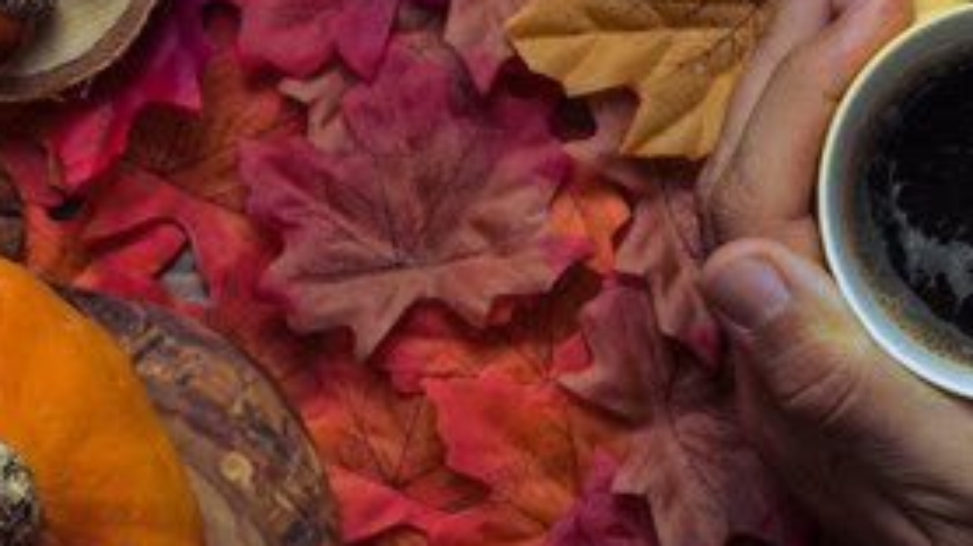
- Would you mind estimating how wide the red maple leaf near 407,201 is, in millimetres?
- About 70 millimetres.
